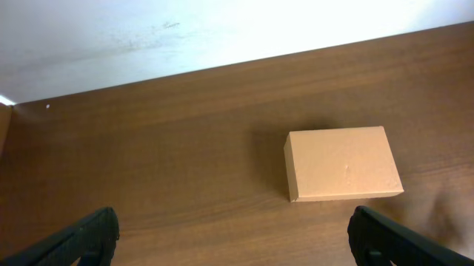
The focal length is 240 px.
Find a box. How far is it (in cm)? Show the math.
Location: (341, 168)
Edge pixels: (341, 128), (345, 198)
Size in the image = sqrt((345 - 341)^2 + (198 - 128)^2) = 70 px
Physical size: about 14.2 cm
Distance = focal length * physical size / size in the image = 240 * 14.2 / 70 = 48.7 cm
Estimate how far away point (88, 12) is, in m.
0.488
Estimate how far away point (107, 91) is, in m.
0.693
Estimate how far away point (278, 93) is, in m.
0.665
